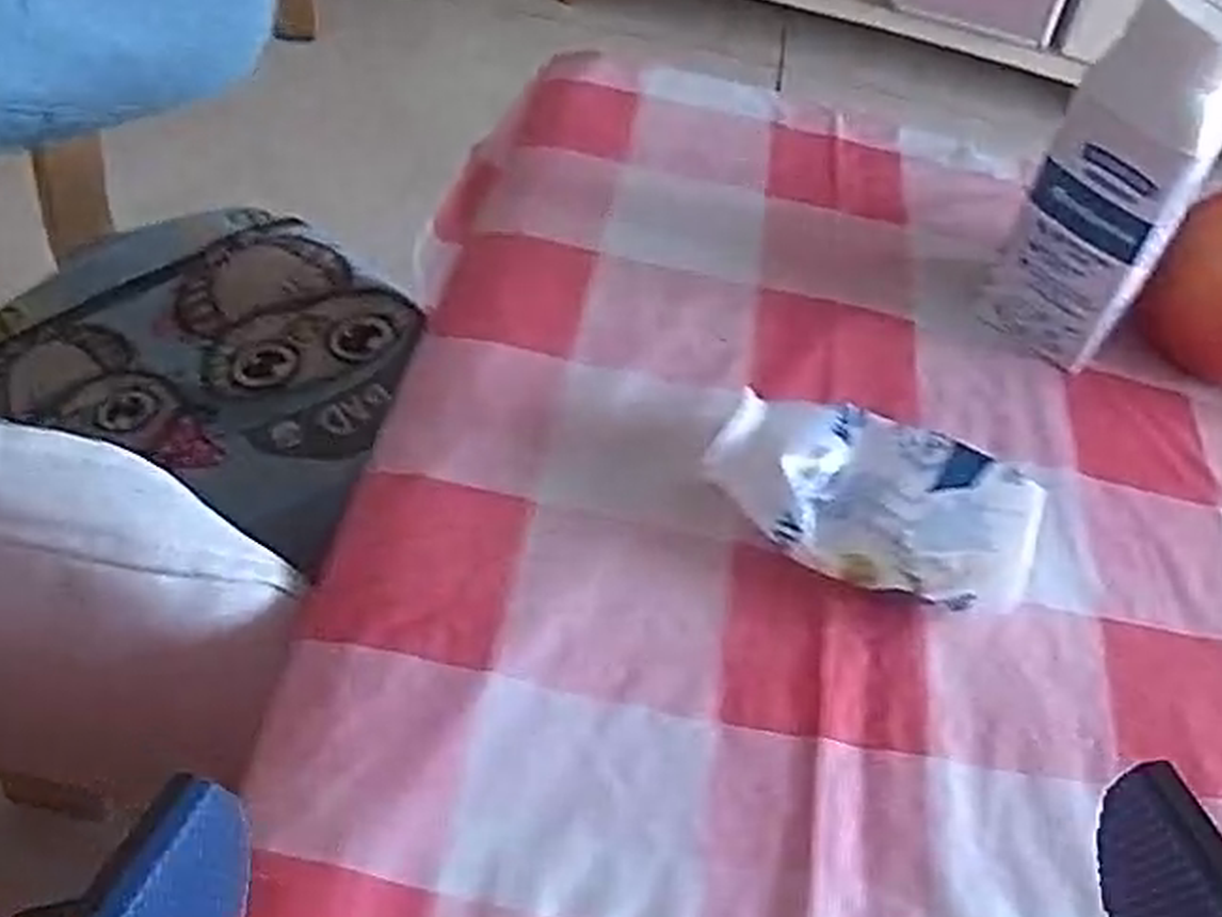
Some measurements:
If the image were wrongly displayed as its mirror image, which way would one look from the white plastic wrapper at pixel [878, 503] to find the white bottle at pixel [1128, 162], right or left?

Left

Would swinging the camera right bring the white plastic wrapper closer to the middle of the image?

Yes

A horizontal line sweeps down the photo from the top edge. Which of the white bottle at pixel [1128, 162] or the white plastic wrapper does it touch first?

The white bottle

